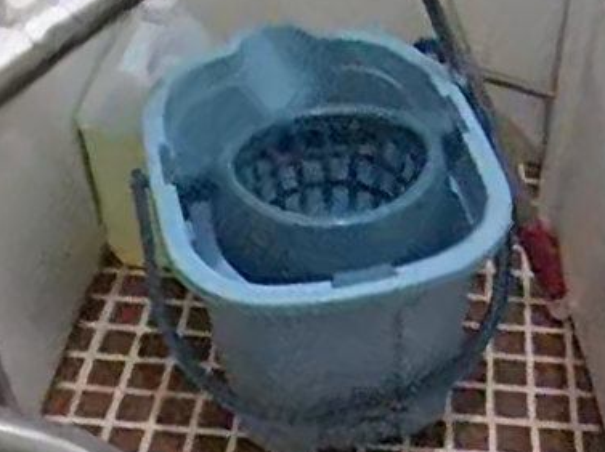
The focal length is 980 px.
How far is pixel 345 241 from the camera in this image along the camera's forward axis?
88.7 cm

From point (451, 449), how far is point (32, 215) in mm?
510

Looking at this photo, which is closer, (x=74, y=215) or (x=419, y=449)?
(x=419, y=449)

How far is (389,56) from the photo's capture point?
97.5 centimetres

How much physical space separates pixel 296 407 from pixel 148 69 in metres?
0.39

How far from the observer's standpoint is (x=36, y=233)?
1084 mm

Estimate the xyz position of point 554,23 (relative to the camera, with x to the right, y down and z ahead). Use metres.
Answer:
(0.288, -0.232, 1.118)

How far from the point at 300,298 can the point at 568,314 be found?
1.519 ft

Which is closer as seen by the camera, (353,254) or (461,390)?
(353,254)

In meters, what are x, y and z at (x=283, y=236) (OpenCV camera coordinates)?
(-0.018, 0.010, 0.905)

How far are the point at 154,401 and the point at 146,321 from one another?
0.11m

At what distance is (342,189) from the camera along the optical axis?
2.985ft

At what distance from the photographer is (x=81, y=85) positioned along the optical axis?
3.396ft

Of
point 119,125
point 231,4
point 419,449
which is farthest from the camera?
point 231,4

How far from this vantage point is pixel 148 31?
1.05 metres

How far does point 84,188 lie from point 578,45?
0.57 metres

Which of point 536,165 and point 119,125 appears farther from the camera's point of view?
point 536,165

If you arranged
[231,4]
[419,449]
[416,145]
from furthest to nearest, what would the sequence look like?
[231,4]
[419,449]
[416,145]

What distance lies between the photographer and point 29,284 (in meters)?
1.09

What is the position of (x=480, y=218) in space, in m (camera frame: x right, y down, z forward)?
(0.157, -0.006, 0.860)

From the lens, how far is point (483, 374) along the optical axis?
104.1cm

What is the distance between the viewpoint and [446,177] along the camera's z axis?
853 millimetres

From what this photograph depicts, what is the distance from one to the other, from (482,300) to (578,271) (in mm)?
113
